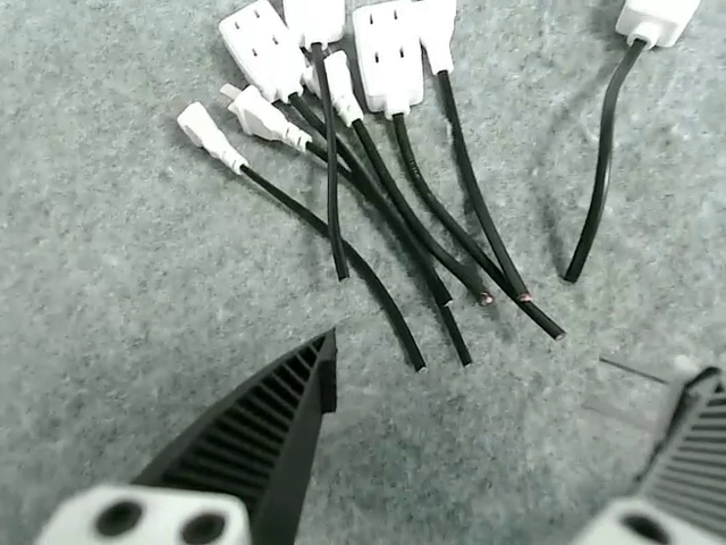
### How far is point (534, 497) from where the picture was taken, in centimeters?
roughly 18.6 centimeters

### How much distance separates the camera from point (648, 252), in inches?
roughly 8.2 inches

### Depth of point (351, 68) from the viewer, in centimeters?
roughly 25.7 centimeters

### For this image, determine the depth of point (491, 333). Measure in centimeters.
roughly 20.7 centimeters

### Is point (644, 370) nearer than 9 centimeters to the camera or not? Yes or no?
no

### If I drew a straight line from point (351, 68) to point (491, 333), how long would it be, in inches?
roughly 5.8 inches

